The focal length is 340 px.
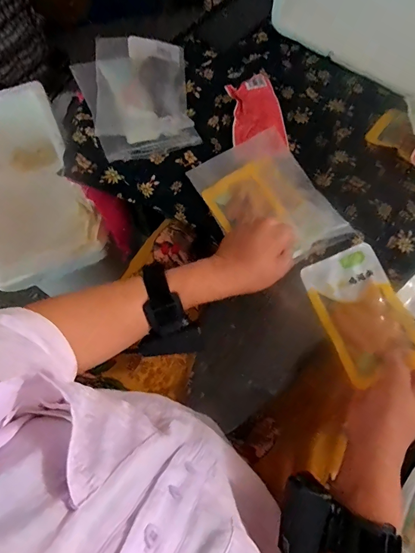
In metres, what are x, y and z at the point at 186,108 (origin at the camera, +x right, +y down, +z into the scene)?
(-0.032, -0.256, 0.521)

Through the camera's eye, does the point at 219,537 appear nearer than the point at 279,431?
Yes

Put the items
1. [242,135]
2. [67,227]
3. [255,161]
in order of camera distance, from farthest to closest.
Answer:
[67,227], [242,135], [255,161]

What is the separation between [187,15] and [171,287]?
1494 millimetres

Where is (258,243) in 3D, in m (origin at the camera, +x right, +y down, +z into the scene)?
(0.053, -0.035, 0.357)

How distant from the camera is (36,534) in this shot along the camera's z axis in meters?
0.163

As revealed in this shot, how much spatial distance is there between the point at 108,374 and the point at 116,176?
283 millimetres

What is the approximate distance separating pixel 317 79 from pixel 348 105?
6.9 cm

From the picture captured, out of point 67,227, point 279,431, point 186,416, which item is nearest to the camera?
point 186,416

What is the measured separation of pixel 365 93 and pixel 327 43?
0.360 feet

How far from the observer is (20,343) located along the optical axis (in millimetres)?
247

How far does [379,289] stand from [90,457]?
0.318 meters

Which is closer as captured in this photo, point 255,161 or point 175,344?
point 175,344

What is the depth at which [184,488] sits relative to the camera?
26.3 cm

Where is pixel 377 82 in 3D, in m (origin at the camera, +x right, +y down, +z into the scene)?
(0.268, -0.306, 0.540)

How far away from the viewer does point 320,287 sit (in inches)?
15.48

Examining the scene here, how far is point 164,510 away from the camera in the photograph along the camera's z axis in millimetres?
222

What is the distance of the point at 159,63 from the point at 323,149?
29.1 cm

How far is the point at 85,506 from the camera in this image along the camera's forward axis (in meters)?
0.182

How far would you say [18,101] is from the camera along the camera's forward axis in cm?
68.9

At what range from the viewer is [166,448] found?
286mm

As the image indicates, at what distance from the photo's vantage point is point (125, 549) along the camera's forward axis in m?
0.182

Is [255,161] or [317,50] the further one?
[317,50]
